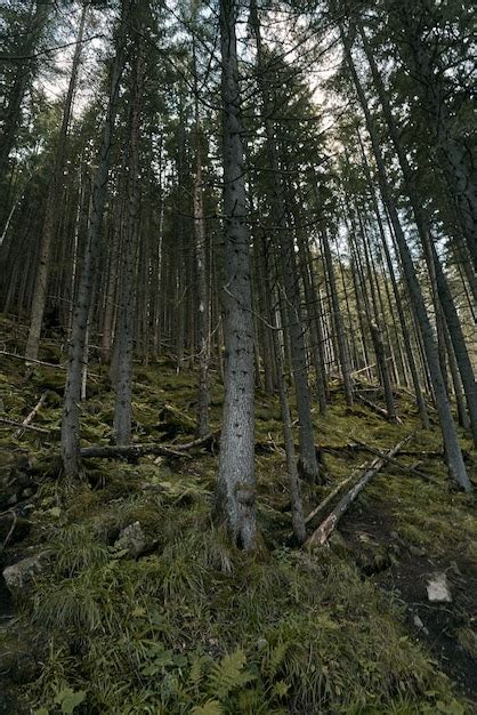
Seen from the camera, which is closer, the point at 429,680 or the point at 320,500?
the point at 429,680

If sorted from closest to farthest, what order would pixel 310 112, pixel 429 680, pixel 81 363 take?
pixel 429 680 < pixel 81 363 < pixel 310 112

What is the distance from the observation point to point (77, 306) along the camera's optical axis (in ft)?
18.5

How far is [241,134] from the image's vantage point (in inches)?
203

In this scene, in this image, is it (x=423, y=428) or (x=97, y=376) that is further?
(x=423, y=428)

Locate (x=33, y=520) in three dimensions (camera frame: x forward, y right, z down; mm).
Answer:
(4250, -2381, 1890)

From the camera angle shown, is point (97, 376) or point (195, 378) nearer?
point (97, 376)

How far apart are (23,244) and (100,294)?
6384 mm

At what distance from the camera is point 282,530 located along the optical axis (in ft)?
17.3

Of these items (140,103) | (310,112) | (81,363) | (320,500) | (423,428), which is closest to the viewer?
(81,363)

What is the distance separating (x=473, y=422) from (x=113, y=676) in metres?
9.72

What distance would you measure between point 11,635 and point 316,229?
36.0 ft

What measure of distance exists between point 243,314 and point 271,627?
3.36 meters

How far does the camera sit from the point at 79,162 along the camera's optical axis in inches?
749

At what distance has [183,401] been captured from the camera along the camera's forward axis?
11891 millimetres

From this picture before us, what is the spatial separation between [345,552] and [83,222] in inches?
847

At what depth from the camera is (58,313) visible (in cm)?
1950

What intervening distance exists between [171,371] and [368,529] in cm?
1124

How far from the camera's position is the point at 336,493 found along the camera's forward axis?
7.03 m

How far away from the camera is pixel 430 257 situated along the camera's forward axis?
12.0 m

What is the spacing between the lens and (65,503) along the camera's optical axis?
4.57 meters

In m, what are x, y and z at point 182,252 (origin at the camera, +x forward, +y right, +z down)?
(14.90, -2.30, -4.25)

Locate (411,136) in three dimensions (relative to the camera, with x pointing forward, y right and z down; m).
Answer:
(9.20, 4.35, -5.56)
